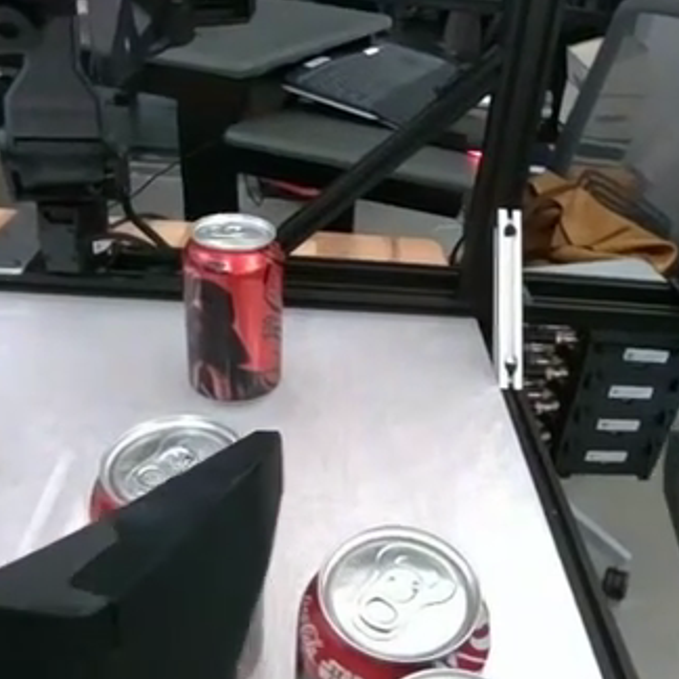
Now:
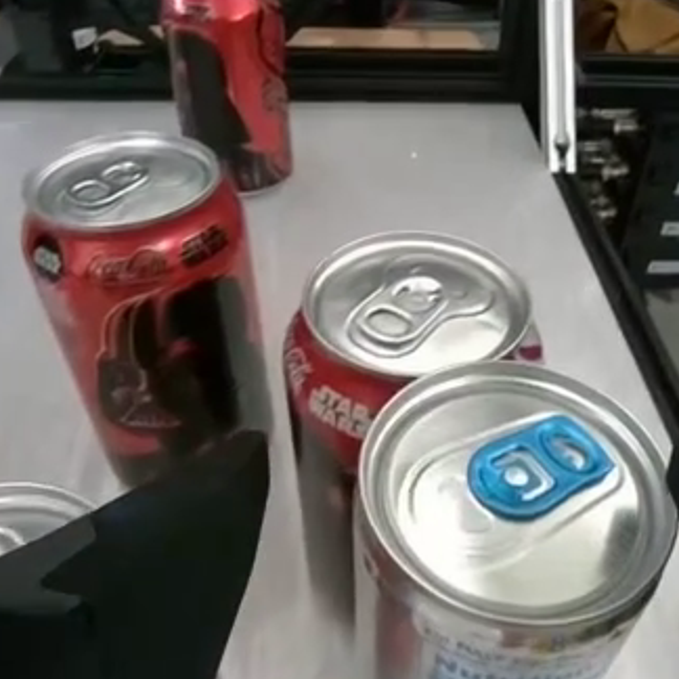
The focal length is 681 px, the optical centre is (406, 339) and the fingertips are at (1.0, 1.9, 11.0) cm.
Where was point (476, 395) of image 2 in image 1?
out of view
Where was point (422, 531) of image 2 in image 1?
out of view
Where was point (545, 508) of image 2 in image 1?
out of view
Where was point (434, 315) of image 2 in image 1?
[413, 604]
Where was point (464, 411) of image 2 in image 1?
out of view
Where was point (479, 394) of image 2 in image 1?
out of view
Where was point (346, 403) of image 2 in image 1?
[348, 675]
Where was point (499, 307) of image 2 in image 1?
[459, 595]
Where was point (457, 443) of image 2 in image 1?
out of view
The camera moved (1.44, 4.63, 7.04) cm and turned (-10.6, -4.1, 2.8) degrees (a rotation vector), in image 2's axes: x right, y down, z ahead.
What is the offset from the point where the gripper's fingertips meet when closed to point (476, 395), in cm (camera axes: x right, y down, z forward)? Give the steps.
Match in image 1: out of view, so can't triangulate
Depth ≈ 11.6 cm
Right of the camera = (x - centre x) × depth / focal length = (476 - 406) × 11.6 / 681 = 1.2 cm
Down from the camera = (y - centre y) × depth / focal length = (395 - 339) × 11.6 / 681 = 1.0 cm
From the fingertips = (right, down, depth) - fingertips = (1.2, 1.0, 11.6) - (1.0, 1.9, 11.0) = (0.2, -0.9, 0.6) cm
Between the fingers? maybe
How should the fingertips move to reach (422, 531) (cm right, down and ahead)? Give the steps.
Match in image 1: out of view, so can't triangulate
Depth ≈ 9.9 cm
Right of the camera = (x - centre x) × depth / focal length = (422 - 406) × 9.9 / 681 = 0.2 cm
Down from the camera = (y - centre y) × depth / focal length = (531 - 339) × 9.9 / 681 = 2.8 cm
From the fingertips = (right, down, depth) - fingertips = (0.2, 2.8, 9.9) - (1.0, 1.9, 11.0) = (-0.8, 0.9, -1.1) cm
Between the fingers? yes
